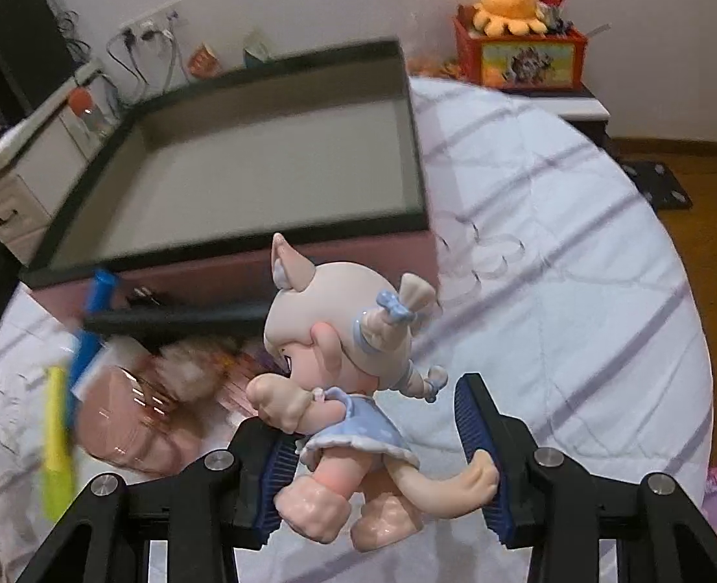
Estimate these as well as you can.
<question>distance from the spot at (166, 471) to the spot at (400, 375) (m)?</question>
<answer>0.136 metres</answer>
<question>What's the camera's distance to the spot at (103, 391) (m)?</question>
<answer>0.155 metres</answer>
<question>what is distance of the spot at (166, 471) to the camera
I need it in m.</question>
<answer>0.166 metres</answer>
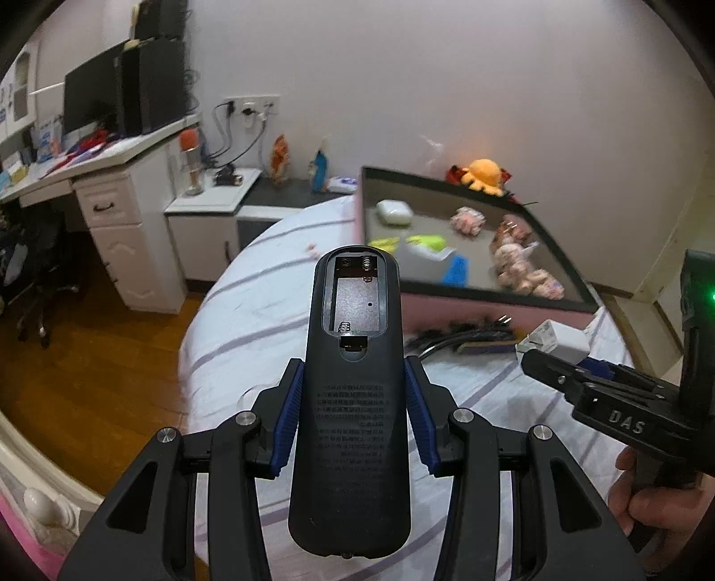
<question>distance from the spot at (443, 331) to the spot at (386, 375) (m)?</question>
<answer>0.136 metres</answer>
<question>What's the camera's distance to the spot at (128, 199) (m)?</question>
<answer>0.622 metres</answer>
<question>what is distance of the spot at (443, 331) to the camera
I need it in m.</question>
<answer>0.222 metres</answer>
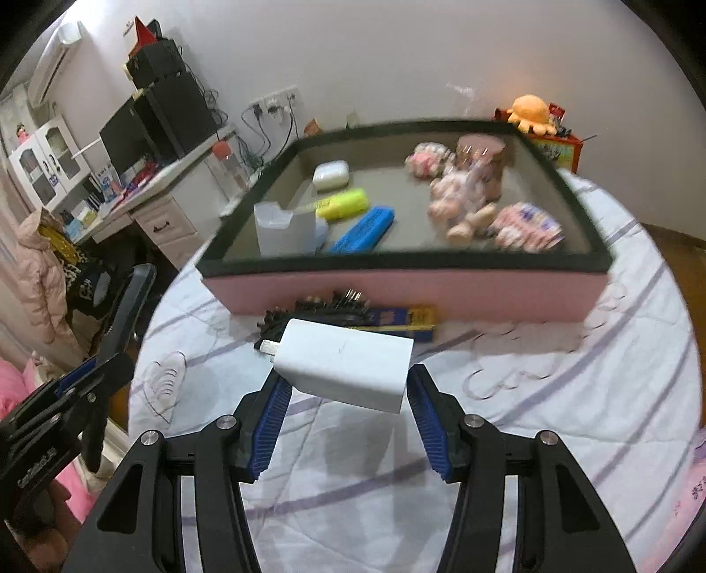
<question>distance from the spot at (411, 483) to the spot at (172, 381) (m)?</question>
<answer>0.200 metres</answer>
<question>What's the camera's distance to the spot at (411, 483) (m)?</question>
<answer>0.115 metres</answer>
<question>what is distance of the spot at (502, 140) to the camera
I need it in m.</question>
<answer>0.241 metres</answer>
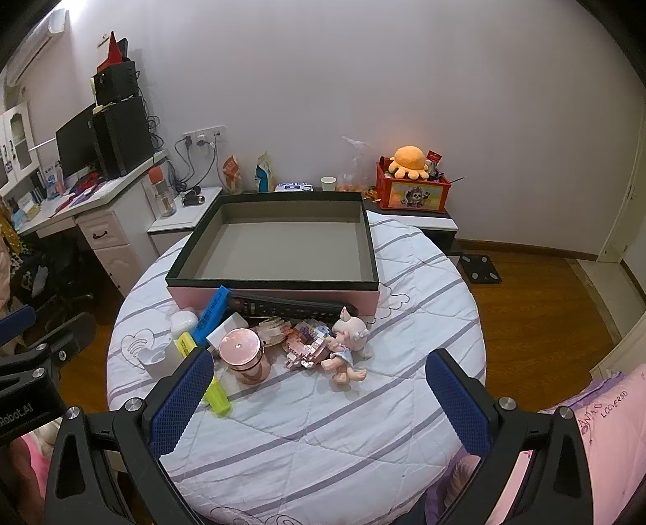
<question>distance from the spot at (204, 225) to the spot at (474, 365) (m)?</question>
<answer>0.466 metres</answer>
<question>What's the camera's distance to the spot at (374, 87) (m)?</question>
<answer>0.961 metres</answer>
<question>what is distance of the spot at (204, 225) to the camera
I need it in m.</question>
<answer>0.410 metres</answer>
